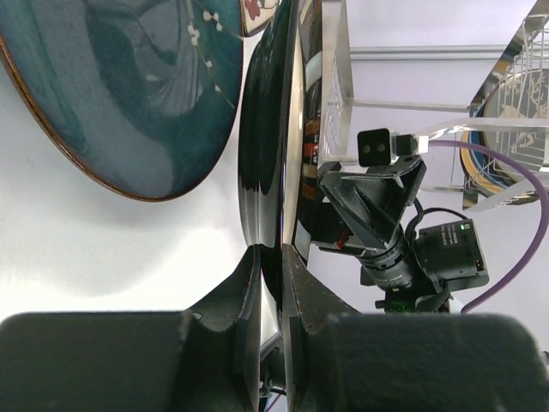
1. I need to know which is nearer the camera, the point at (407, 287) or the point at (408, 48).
the point at (407, 287)
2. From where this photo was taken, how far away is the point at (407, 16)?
roughly 80.1 cm
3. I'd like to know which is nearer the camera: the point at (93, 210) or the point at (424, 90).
the point at (93, 210)
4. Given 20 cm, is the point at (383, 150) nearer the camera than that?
no
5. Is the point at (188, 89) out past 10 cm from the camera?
yes
